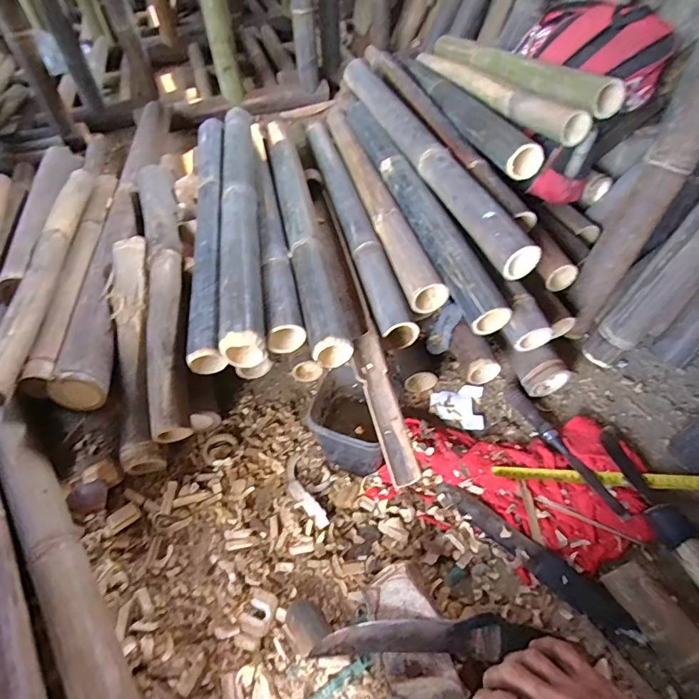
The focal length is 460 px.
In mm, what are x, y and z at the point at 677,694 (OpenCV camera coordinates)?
(351, 369, 492)

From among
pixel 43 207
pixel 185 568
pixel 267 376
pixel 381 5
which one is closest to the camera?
pixel 185 568

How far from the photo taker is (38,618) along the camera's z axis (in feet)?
1.775

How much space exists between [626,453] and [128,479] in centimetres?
72.8

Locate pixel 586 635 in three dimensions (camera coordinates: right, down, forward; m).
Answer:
(0.273, 0.330, 0.530)

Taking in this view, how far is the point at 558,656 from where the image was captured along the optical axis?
0.410 m

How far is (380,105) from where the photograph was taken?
0.900 metres

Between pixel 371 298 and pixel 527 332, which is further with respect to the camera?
pixel 371 298

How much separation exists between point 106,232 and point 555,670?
98.6 cm

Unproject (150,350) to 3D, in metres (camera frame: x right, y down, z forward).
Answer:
(-0.297, 0.002, 0.688)

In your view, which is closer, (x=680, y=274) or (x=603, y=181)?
(x=680, y=274)

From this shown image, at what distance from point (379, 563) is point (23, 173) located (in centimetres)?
130.0

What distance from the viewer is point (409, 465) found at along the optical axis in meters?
0.530

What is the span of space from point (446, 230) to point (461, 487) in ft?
1.239

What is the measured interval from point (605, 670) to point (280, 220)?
2.521 feet

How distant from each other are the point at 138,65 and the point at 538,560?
5.194 ft

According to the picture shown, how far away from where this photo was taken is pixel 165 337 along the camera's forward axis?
2.277 ft

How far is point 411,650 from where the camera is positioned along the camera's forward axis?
49.6 cm

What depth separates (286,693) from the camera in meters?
0.512

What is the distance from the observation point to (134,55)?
132.7 centimetres

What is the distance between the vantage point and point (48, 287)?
791mm

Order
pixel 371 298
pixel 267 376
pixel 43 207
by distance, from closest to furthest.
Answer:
pixel 371 298
pixel 267 376
pixel 43 207
